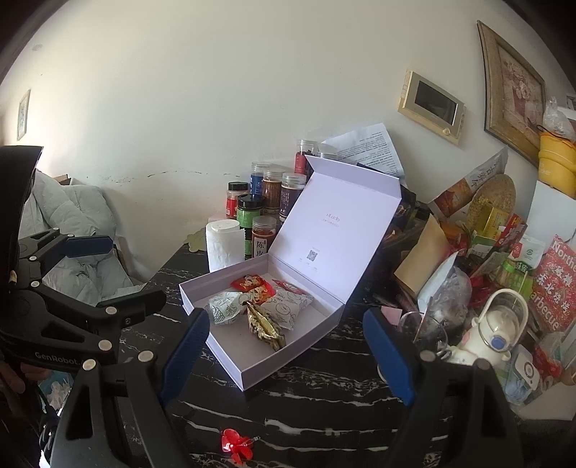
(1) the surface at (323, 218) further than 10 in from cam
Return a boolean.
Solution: True
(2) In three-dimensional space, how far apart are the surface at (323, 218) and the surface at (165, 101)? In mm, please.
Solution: Approximately 659 mm.
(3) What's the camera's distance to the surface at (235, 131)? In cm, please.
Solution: Approximately 58.8 cm.
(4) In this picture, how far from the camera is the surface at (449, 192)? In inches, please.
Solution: Approximately 17.2 in.
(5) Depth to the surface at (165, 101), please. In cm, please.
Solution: Approximately 54.5 cm.
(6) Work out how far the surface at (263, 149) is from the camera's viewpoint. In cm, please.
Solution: Approximately 60.9 cm.
